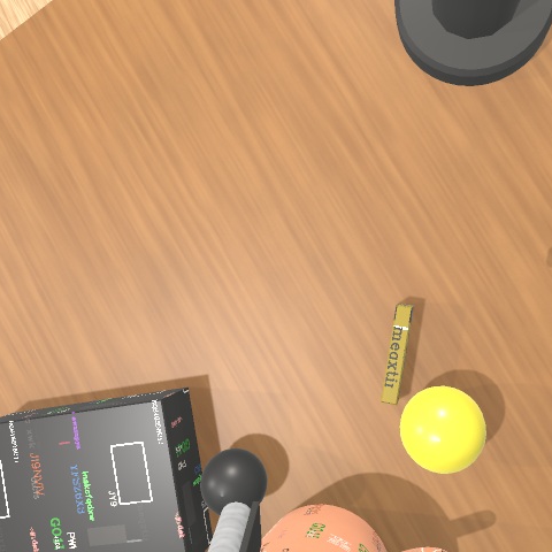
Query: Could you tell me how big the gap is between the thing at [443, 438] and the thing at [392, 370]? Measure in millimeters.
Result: Roughly 5 mm
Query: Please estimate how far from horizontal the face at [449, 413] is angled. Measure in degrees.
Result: Roughly 37 deg
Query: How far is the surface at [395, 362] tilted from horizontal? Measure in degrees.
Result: Roughly 1 deg
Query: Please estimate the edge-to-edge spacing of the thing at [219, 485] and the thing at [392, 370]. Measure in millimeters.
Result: Roughly 82 mm
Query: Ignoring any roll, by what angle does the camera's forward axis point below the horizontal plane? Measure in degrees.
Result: Roughly 74 deg
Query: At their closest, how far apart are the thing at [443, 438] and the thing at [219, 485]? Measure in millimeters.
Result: Roughly 86 mm
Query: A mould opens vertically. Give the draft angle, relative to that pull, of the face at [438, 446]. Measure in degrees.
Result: Roughly 80 deg
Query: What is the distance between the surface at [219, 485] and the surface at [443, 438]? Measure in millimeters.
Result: Roughly 131 mm
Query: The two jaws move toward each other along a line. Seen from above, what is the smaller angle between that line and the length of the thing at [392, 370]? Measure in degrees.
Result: Roughly 80 deg
